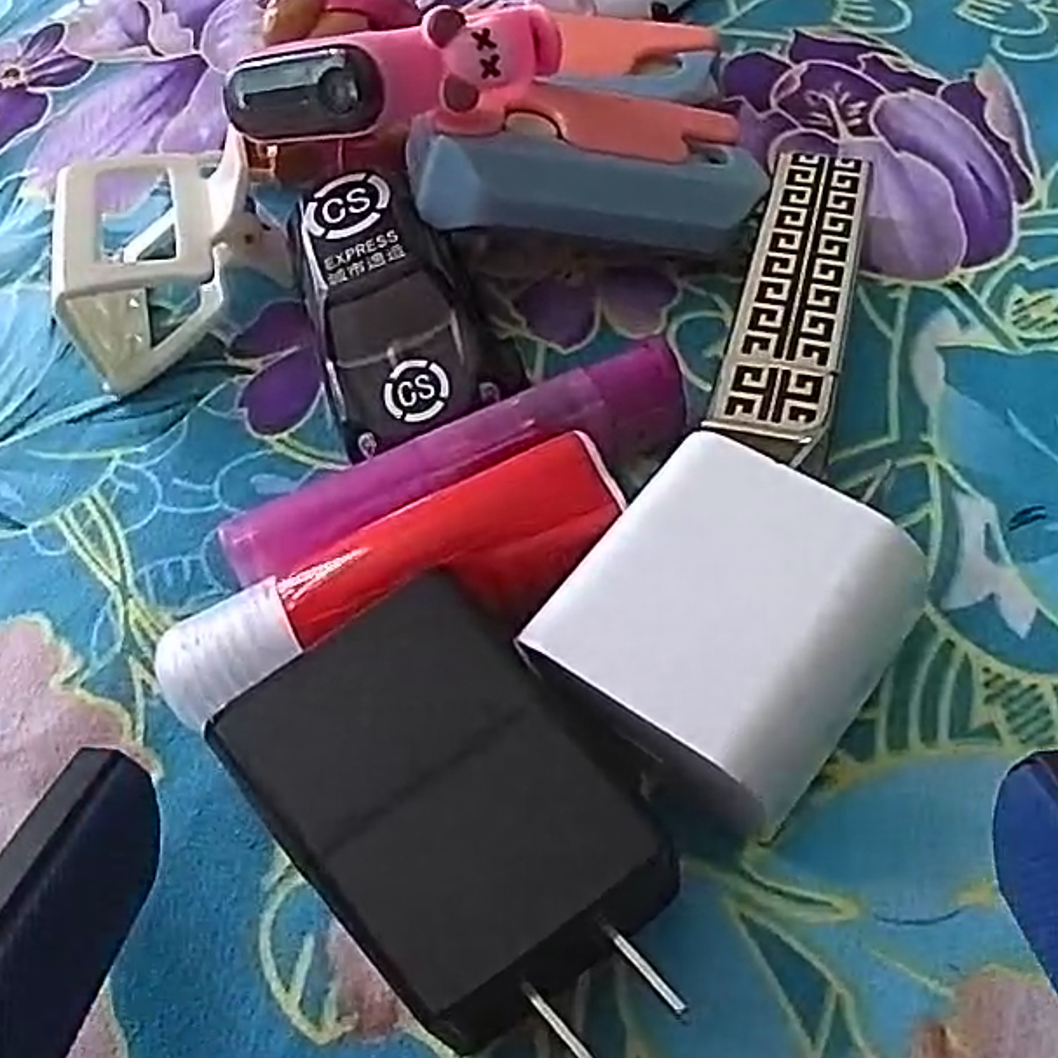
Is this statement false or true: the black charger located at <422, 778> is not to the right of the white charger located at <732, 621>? True.
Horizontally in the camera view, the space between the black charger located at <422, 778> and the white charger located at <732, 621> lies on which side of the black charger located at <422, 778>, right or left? Right.
